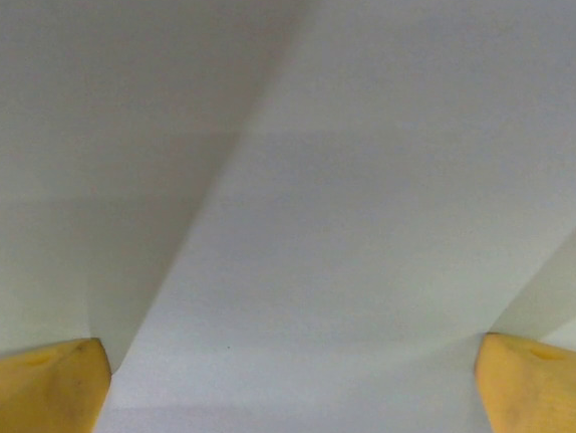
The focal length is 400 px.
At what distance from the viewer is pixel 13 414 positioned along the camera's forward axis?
6.6 centimetres

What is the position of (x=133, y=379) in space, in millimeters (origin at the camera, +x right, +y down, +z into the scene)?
(-38, 40, 96)

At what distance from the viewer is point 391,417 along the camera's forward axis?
0.102 metres

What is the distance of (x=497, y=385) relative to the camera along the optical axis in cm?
8.7

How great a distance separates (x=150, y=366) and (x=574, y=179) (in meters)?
0.100

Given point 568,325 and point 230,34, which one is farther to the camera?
point 568,325

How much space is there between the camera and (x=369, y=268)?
0.276ft

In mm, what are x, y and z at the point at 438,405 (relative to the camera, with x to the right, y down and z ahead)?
(38, 48, 101)

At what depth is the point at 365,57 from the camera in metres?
0.067

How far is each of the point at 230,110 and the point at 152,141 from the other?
0.052 ft

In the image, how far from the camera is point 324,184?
76 mm

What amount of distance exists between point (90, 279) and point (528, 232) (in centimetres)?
9.3

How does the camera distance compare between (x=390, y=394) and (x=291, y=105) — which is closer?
(x=291, y=105)

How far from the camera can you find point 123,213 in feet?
0.256

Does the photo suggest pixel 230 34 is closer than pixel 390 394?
Yes

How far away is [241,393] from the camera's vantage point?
0.098 meters

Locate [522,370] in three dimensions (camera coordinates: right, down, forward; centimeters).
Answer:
(4.6, 3.0, 7.8)

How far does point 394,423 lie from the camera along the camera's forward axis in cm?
10.3

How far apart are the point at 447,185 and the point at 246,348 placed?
2.24 inches

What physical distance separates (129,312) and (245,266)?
2.9 centimetres

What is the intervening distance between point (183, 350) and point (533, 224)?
0.081 metres
